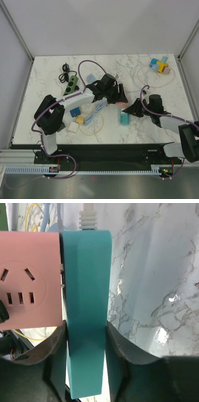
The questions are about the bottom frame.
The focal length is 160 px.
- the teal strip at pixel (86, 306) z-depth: 11.5 cm
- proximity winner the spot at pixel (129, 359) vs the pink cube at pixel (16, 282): the spot at pixel (129, 359)
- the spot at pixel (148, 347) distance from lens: 16.5 cm
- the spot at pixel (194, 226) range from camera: 12.5 cm
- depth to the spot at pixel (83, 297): 11.1 cm
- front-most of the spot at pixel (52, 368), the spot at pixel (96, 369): the spot at pixel (52, 368)
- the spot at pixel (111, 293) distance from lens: 19.2 cm
